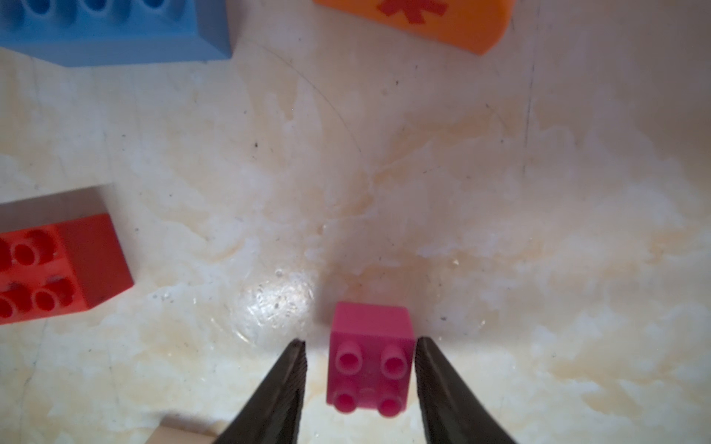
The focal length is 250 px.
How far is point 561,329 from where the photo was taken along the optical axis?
11.5 centimetres

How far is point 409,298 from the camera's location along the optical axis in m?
0.11

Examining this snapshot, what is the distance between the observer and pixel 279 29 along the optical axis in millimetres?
93

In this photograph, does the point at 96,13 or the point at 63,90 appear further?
the point at 63,90

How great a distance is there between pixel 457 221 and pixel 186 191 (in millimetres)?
116

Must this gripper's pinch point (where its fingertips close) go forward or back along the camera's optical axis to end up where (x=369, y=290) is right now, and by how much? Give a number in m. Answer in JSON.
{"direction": "forward", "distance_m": 0.018}

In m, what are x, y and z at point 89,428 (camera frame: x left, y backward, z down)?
(0.141, -0.130, 0.103)

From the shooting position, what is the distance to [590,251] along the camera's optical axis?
0.11 m

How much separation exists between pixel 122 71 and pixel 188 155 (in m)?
0.04

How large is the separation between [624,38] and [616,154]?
0.130 feet

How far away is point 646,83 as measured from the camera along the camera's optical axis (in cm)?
9.5

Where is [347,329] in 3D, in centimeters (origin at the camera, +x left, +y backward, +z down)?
(0.4, -9.4, 3.9)

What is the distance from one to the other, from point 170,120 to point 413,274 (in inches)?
4.65

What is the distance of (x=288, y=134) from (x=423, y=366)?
95 millimetres

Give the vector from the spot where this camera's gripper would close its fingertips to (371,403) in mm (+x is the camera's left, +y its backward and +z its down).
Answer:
(-4, -1, 16)

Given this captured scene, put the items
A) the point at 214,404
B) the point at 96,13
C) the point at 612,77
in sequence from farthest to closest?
the point at 214,404 > the point at 612,77 > the point at 96,13

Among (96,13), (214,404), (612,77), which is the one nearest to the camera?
(96,13)

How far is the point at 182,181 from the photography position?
105mm

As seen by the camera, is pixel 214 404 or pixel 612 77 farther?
pixel 214 404

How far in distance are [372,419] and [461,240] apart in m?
0.10

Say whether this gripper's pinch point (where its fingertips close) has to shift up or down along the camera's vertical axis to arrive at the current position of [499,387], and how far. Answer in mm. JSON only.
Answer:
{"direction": "down", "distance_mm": 27}

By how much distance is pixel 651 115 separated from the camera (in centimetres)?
9.7

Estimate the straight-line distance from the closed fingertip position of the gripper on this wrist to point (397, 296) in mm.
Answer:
31

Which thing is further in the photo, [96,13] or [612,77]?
[612,77]

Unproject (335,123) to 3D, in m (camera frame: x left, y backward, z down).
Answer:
(0.009, -0.100, -0.035)

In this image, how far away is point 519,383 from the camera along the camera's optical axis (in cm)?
12.1

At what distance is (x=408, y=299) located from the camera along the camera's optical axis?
0.11m
